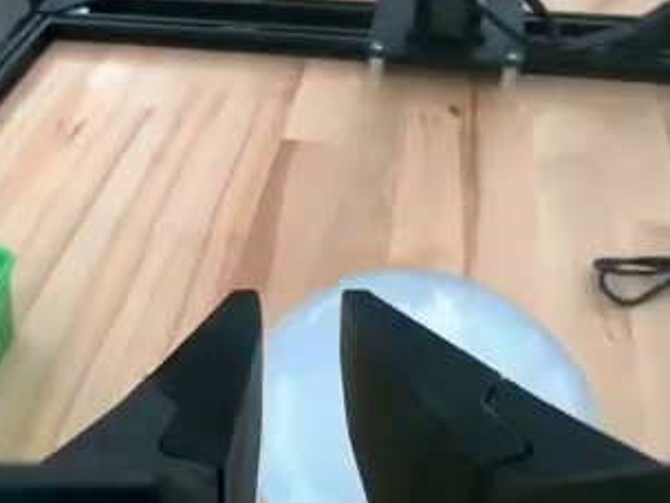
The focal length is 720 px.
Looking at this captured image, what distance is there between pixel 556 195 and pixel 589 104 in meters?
0.114

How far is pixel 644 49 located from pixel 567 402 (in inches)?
18.46

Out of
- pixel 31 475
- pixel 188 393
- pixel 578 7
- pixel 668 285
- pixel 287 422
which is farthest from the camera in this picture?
pixel 578 7

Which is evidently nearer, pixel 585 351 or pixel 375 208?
pixel 585 351

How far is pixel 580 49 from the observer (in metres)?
0.585

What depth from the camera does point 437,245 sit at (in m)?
0.466

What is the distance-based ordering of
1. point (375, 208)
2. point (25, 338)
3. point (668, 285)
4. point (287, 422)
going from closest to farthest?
point (287, 422)
point (25, 338)
point (668, 285)
point (375, 208)

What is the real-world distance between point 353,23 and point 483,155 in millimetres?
197

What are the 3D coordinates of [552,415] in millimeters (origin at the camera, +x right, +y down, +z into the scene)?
(20, 15, 72)

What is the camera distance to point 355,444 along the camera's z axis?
0.326ft

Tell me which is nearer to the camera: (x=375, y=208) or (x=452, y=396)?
(x=452, y=396)

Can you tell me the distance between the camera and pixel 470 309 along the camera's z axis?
209 mm

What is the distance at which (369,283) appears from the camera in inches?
8.50

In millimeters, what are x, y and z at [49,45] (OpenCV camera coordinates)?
(-268, -194, 632)

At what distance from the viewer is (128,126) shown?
1.797 ft

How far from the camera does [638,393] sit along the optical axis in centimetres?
39.7

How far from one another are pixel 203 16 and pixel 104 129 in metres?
0.177

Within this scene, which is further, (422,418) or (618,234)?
(618,234)

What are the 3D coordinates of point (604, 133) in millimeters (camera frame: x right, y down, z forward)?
(196, -88, 549)

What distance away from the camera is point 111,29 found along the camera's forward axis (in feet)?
2.074

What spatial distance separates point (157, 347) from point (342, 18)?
371 millimetres

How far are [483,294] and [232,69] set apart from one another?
0.448 metres

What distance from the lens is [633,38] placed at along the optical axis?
0.577m
